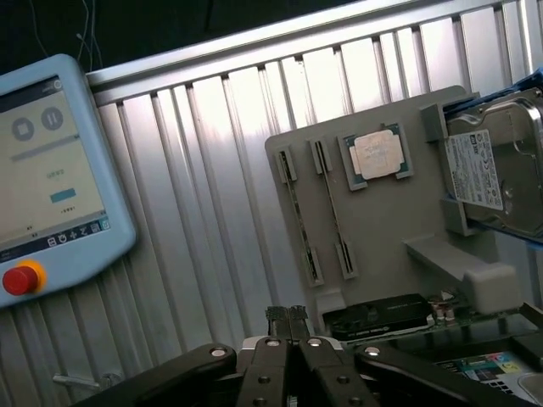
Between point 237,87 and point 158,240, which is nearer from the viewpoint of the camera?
point 237,87

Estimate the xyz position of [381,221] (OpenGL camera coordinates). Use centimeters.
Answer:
(11.6, -1.5, -34.8)

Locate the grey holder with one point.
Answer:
[399, 230]

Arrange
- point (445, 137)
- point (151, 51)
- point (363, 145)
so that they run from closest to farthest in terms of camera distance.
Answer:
point (445, 137) → point (363, 145) → point (151, 51)

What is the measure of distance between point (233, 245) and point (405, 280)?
187mm

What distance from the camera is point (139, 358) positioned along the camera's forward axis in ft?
1.296

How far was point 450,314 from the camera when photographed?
0.288 m

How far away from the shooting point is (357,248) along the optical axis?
1.159ft

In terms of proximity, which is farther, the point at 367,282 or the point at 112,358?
the point at 112,358

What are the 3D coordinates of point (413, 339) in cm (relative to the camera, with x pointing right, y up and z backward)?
(15.9, -14.7, -36.9)

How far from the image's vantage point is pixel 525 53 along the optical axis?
32.8 cm

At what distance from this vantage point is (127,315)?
1.278 feet

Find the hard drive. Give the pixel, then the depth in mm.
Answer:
[496,170], 242 mm

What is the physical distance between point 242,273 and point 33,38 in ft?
4.476

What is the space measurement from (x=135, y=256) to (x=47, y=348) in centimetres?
16.7

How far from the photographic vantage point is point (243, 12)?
42.83 inches

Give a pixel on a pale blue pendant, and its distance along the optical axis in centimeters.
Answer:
[51, 170], 34.5 centimeters

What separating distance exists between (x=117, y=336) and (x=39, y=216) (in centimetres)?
16.3

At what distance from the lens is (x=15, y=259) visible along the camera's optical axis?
1.162 feet

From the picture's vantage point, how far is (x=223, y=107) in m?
0.355
